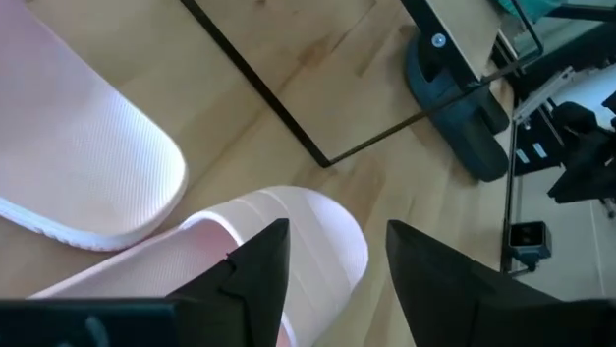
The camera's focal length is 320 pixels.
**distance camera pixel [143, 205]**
17.1 centimeters

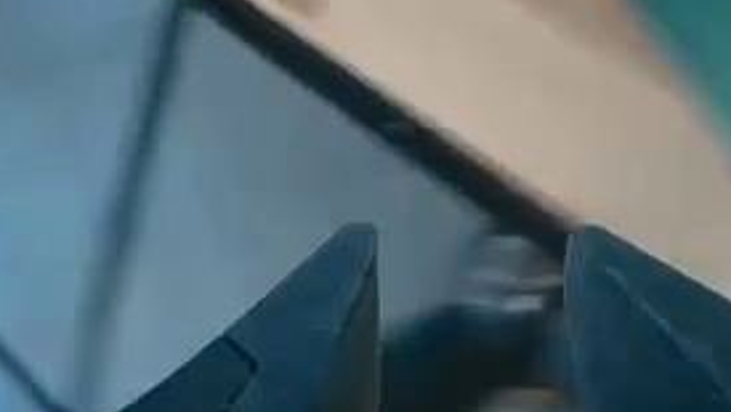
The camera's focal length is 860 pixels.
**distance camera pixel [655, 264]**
9.3 centimeters

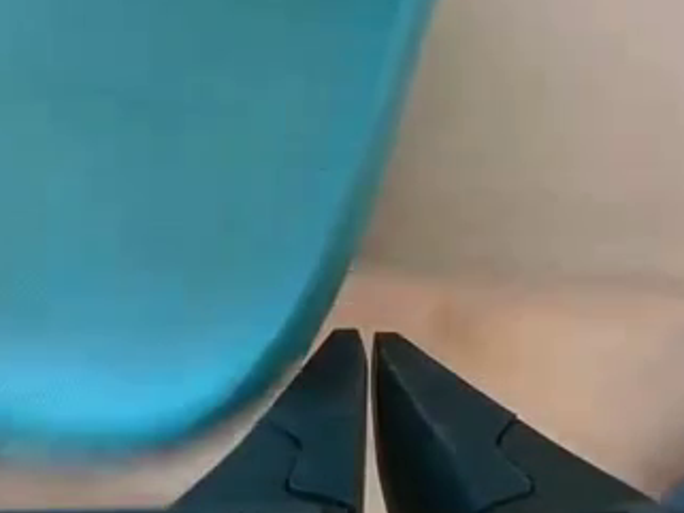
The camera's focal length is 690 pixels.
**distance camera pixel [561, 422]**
24.8 centimeters

